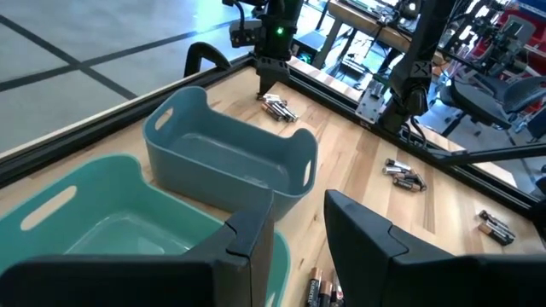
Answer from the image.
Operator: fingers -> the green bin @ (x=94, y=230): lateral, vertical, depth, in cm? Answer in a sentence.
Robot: Relative to the gripper's fingertips, the green bin @ (x=94, y=230) is positioned 19.6 centimeters left, 11.2 centimeters down and 14.0 centimeters forward.
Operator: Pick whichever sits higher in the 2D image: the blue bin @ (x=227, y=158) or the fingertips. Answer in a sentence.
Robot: In the 2D image, the blue bin @ (x=227, y=158) appears higher than the fingertips.
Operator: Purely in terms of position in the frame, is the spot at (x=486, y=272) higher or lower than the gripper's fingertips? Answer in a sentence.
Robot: In the frame, the spot at (x=486, y=272) appears lower than the gripper's fingertips.
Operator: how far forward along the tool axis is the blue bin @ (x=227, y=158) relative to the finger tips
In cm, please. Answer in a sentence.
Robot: Looking down the gripper's axis, the fingertips are behind the blue bin @ (x=227, y=158) by 29.9 centimeters.
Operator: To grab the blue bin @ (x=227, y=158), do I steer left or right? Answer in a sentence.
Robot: With the gripper as reference, the blue bin @ (x=227, y=158) sits to the left.
